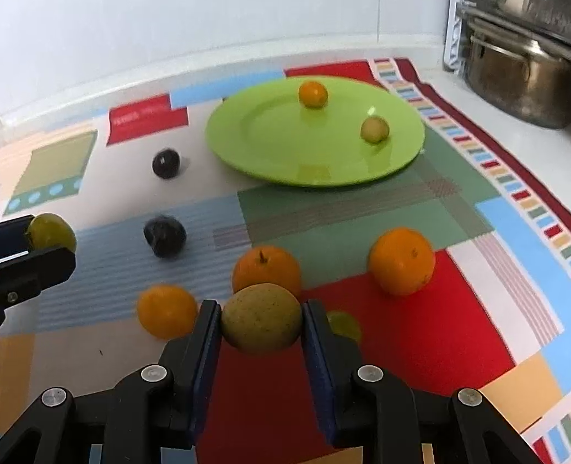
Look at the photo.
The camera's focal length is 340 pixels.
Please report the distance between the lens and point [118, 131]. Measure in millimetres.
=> The depth is 373mm.
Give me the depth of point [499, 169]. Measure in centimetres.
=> Close to 29.1cm.
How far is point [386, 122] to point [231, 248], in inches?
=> About 7.4in, straight-line.
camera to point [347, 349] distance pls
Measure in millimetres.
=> That's 93mm.
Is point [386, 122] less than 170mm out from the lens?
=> no
